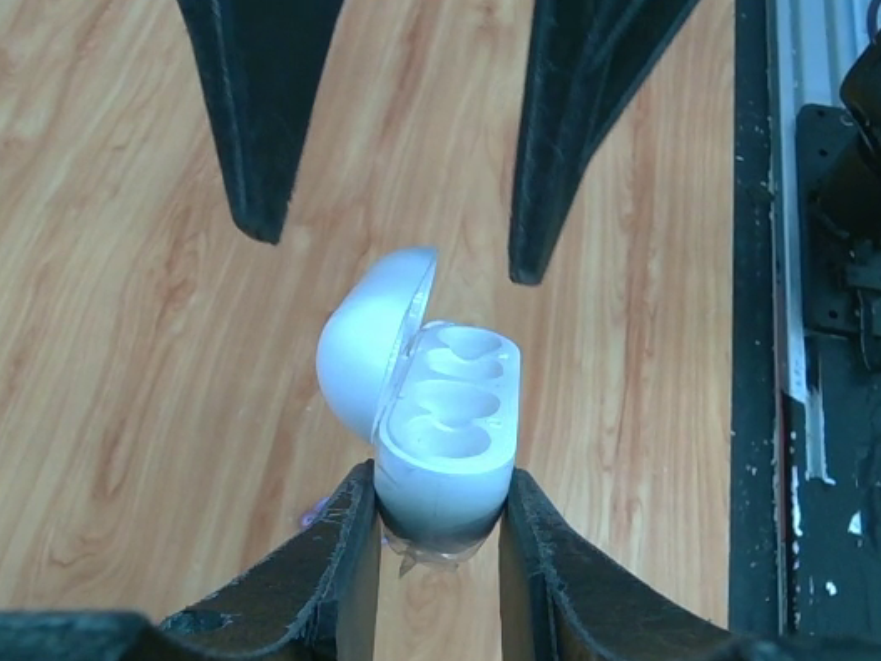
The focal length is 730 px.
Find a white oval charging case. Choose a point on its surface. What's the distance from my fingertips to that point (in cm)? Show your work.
Where the fingertips would meet: at (442, 481), depth ~ 14.9 cm
White oval charging case: at (418, 382), depth ~ 12.8 cm
Ahead = object depth - fingertip depth = 12.8 - 14.9 = -2.1 cm
Right of the fingertips ~ -0.4 cm
Down from the fingertips ~ -2.0 cm
Straight-line distance = sqrt(ahead**2 + right**2 + down**2) = sqrt((-2.1)**2 + (-0.4)**2 + (-2.0)**2) = 2.9 cm
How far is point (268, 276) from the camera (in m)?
0.479
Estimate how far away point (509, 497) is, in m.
0.124
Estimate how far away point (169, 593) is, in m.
0.394
